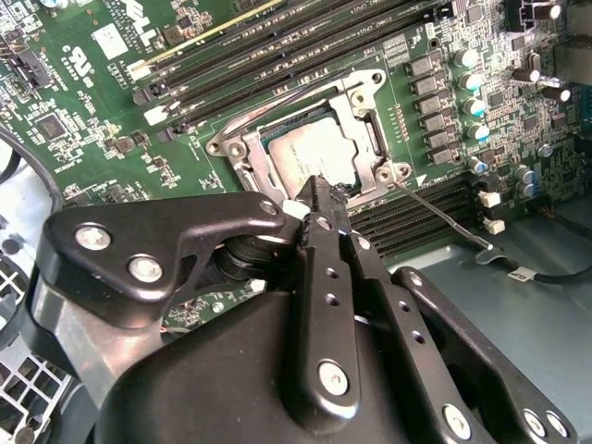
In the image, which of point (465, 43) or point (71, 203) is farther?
point (71, 203)

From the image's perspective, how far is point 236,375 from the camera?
6.4 centimetres

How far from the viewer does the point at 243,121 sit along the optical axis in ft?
0.640

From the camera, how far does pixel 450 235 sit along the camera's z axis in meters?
0.238

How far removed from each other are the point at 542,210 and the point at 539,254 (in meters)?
0.036

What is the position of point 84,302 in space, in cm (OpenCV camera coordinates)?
(-4.0, 1.6, 6.9)

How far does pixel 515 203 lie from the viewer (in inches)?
9.04

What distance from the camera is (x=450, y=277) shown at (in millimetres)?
227

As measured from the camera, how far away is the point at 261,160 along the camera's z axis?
200 mm

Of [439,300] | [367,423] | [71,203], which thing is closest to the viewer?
[367,423]

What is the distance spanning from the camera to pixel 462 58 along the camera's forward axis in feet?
0.593

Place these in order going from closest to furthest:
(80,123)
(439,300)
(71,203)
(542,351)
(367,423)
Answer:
(367,423) < (439,300) < (542,351) < (80,123) < (71,203)

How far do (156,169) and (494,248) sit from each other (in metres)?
0.207

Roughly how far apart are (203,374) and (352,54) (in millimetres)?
169

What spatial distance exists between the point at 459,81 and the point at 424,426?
0.179m

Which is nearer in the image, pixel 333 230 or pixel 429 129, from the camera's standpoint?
pixel 333 230

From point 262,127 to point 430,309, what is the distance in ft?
0.424

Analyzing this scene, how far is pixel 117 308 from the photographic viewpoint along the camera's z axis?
0.068m

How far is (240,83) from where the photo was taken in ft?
0.609

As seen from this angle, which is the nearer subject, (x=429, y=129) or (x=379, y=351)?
(x=379, y=351)

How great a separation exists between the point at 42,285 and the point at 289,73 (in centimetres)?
15.1

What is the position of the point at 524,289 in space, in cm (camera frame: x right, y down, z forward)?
(12.5, 3.8, 19.8)

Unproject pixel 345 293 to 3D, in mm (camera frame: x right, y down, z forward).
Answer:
(12, 18, 88)
